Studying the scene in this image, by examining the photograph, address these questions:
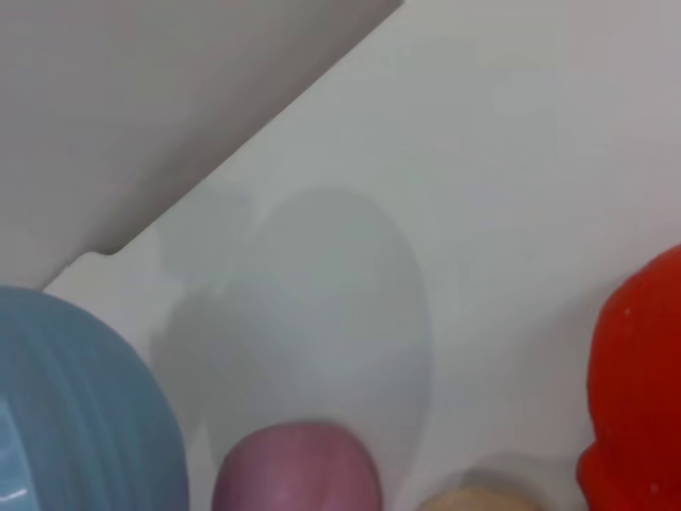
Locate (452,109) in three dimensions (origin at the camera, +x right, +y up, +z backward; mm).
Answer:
(43, 61, -267)

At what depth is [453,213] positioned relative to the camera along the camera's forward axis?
0.835 ft

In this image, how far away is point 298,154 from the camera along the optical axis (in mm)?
334

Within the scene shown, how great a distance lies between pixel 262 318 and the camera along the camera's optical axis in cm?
32.5

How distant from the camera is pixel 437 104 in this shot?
0.27 metres

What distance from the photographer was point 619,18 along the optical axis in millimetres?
223

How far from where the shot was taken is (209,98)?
1.244 feet

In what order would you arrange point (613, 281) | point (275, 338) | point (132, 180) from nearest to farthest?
point (613, 281) → point (275, 338) → point (132, 180)

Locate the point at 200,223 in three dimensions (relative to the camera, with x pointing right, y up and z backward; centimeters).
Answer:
(-8.8, 2.0, -38.6)

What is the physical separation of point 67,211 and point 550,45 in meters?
0.34

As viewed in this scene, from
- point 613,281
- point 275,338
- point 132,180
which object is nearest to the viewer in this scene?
point 613,281

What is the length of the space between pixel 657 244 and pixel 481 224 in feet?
0.21

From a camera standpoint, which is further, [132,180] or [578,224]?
[132,180]

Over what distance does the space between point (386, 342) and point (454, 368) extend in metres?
0.04

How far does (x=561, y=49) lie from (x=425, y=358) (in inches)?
4.92

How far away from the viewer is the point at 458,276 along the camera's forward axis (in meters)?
0.25

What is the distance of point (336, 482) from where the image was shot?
23.4 cm

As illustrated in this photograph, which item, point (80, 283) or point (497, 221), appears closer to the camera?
point (497, 221)

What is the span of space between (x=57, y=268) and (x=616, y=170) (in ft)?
1.44

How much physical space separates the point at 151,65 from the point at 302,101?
0.08 meters

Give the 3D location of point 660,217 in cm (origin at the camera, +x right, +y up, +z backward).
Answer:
(9.5, 1.2, -19.9)

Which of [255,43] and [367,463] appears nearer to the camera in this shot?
[367,463]

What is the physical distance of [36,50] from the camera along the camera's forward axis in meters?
0.33
